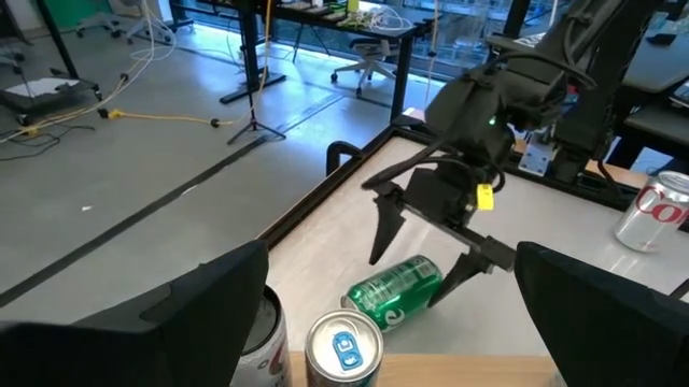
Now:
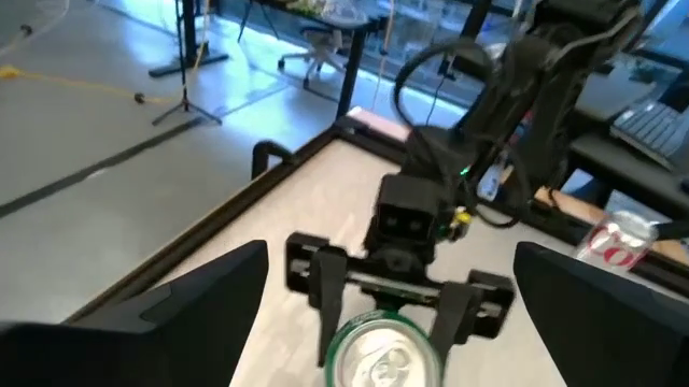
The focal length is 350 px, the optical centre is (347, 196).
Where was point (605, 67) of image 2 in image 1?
[662, 37]
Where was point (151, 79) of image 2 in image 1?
[223, 105]
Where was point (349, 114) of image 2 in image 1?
[404, 114]
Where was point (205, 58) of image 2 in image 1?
[266, 81]
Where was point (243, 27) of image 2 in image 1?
[297, 49]
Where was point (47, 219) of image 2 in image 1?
[155, 231]
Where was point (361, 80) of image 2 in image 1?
[411, 82]
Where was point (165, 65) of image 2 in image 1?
[233, 91]
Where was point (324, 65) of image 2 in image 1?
[374, 73]
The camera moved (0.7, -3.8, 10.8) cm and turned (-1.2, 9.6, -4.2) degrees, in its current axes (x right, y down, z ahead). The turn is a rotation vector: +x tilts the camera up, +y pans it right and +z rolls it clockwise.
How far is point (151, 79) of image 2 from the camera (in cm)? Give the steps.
Same point in image 1: (223, 105)
Lens distortion: small
With the camera's turn undone = (223, 105) rotated by (1.2, -9.6, 4.2) degrees = (159, 78)
Shift in x = 159 - 151 = 8 px, too small to triangulate
Depth by eye: about 244.9 cm
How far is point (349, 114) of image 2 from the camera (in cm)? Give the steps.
Same point in image 1: (404, 114)
Lens distortion: small
With the camera's turn undone = (404, 114) rotated by (1.2, -9.6, 4.2) degrees = (351, 110)
Shift in y = 110 - 114 = -4 px, too small to triangulate
Depth by eye: about 78.0 cm
